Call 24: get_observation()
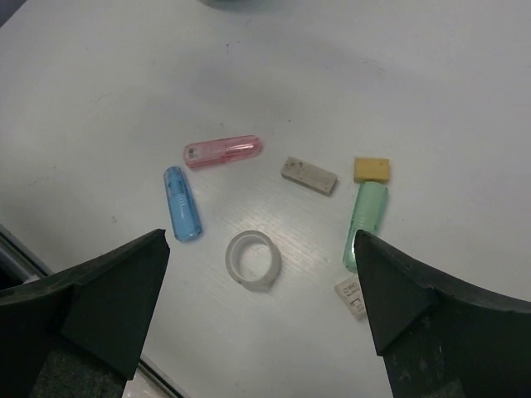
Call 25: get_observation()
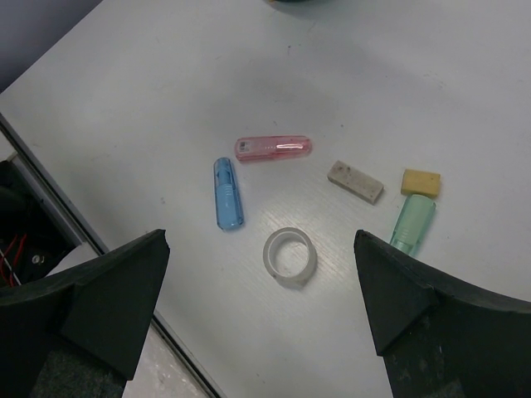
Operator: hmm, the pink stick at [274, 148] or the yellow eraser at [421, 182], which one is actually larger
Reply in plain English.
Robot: Out of the pink stick at [274, 148] and the yellow eraser at [421, 182], the one that is bigger in person is the pink stick.
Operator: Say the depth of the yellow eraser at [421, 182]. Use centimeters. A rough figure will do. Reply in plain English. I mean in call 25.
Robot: Relative to the camera, the yellow eraser at [421, 182] sits at a depth of 31 centimetres.
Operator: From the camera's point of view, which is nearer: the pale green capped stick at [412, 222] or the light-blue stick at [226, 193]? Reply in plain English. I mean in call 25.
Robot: Between the pale green capped stick at [412, 222] and the light-blue stick at [226, 193], the one that comes first in depth is the pale green capped stick.
